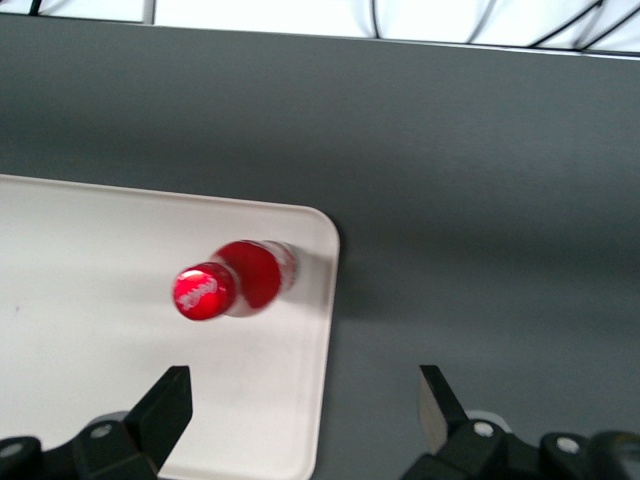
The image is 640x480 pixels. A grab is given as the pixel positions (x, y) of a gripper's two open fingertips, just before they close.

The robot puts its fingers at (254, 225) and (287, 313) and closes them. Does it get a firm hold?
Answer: No

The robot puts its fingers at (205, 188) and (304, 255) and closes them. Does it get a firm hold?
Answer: No

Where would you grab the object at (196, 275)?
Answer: [[217, 239], [250, 326]]

